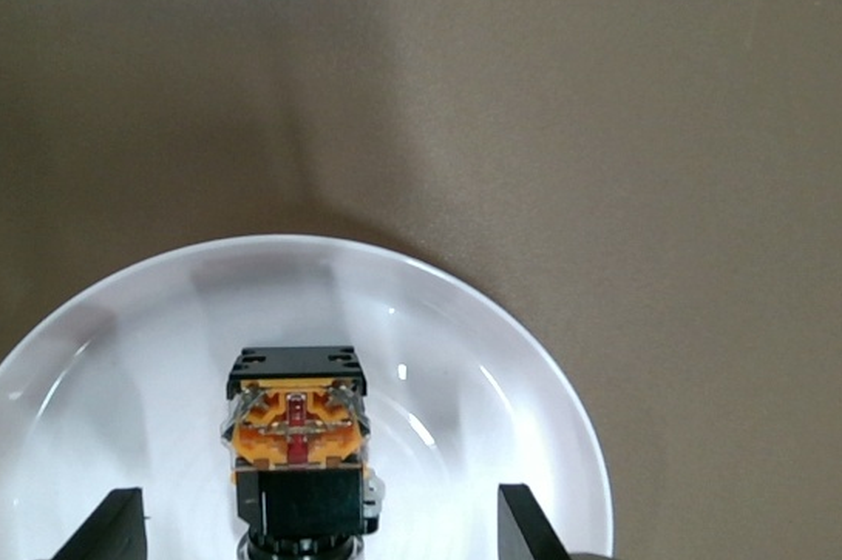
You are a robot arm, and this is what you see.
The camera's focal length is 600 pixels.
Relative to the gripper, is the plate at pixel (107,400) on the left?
yes
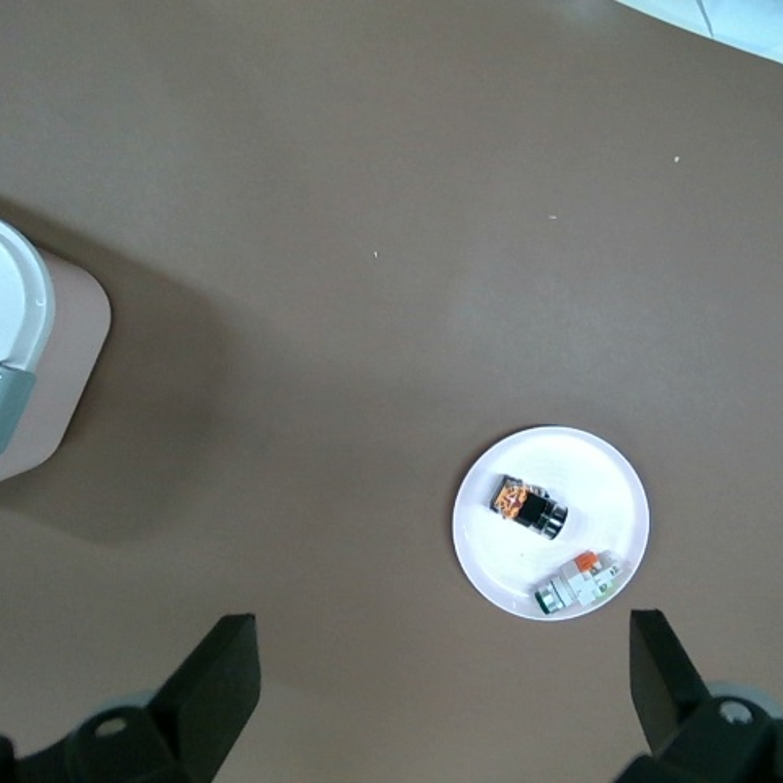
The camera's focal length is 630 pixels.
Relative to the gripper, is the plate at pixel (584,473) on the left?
no
